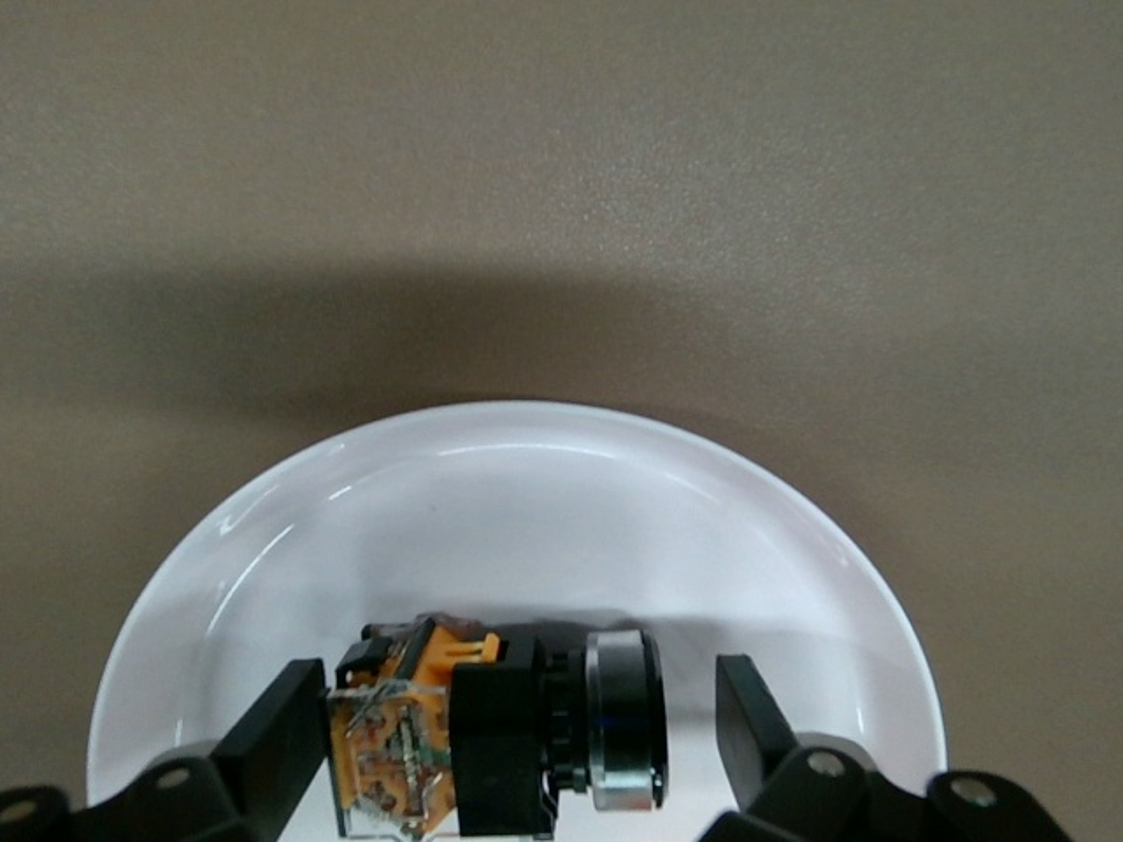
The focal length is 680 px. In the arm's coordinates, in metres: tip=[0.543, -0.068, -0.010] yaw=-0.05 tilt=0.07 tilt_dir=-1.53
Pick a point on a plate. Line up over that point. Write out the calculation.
Plate: at (497, 513)
Going straight down, the gripper lands at: (520, 670)
Gap right in the image ≈ -0.003 m
Gap up in the image ≈ 0.043 m
Image right, in the arm's axes = (cos(yaw), sin(yaw)) = (cos(-0.05), sin(-0.05)) = (0.999, -0.050)
Image up, in the arm's axes = (-sin(yaw), cos(yaw)) = (0.050, 0.999)
Move = gap right × image right + gap up × image up = -0.003 × (0.999, -0.050) + 0.043 × (0.050, 0.999) = (-0.001, 0.043) m
Target = tip + move = (0.543, -0.068) + (-0.001, 0.043) = (0.542, -0.025) m
Length of the move = √((-0.001)² + 0.043²) = 0.043 m
Lined up to begin with (within 0.02 m)? 0.043 ≥ 0.02, so no
